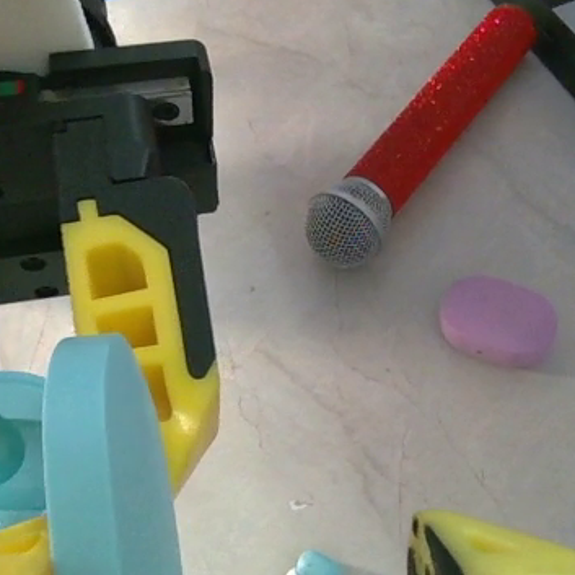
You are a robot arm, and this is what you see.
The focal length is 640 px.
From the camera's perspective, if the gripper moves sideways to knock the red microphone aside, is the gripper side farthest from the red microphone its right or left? left
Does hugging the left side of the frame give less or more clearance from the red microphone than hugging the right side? more
